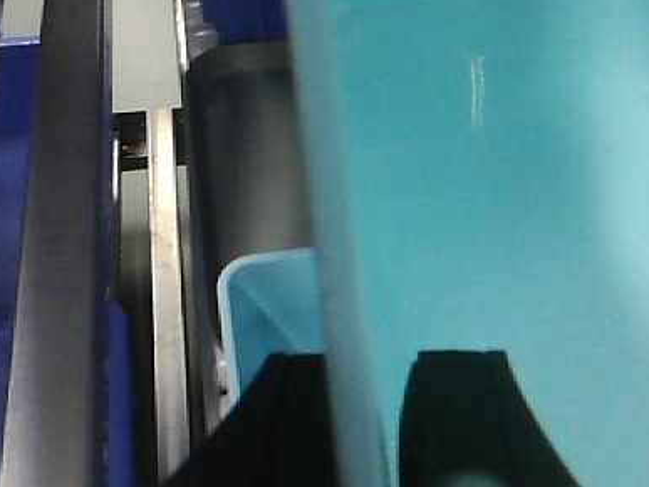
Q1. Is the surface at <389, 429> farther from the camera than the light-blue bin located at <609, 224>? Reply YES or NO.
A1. NO.

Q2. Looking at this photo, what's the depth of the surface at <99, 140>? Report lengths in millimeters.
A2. 476

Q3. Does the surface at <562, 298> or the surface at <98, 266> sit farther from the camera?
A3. surface at <98, 266>

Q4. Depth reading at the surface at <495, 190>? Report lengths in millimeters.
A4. 218

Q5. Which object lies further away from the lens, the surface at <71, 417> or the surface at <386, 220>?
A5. surface at <71, 417>

